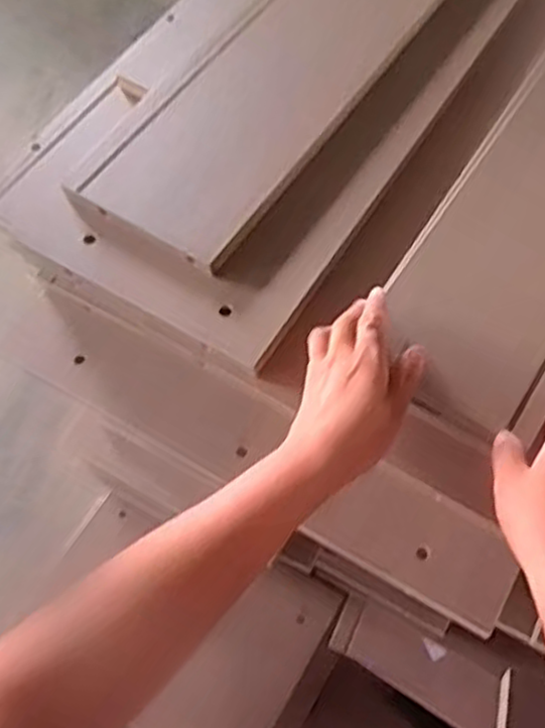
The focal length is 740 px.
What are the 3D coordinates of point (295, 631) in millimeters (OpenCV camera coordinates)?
(31, 319, 892)

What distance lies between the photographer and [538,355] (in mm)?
580

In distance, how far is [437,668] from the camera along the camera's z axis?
87.3 centimetres

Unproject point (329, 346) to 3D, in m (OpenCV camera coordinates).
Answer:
(0.045, -0.014, 0.552)

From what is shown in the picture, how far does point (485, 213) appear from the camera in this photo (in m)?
0.62

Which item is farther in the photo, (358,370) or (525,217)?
(525,217)

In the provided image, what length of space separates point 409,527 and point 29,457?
109.2cm

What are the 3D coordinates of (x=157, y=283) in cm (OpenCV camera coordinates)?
(-9.4, -6.9, 64.7)

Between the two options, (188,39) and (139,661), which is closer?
(139,661)

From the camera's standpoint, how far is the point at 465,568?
2.087 feet

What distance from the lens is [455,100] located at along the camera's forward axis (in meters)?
0.72

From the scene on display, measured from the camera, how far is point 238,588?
470 millimetres

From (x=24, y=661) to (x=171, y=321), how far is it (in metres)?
0.30

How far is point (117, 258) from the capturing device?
2.167ft

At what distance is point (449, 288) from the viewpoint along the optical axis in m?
0.60

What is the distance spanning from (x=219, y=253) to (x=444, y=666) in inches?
22.39

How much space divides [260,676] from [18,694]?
0.52m

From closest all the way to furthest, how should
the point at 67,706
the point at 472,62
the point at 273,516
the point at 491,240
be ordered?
the point at 67,706
the point at 273,516
the point at 491,240
the point at 472,62

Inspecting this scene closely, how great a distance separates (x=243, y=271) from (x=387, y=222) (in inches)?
5.56

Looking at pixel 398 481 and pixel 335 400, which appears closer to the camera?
pixel 335 400

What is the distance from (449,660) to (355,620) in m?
0.12

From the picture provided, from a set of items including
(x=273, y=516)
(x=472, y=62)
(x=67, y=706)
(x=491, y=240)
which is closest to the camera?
(x=67, y=706)

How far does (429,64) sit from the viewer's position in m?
0.73
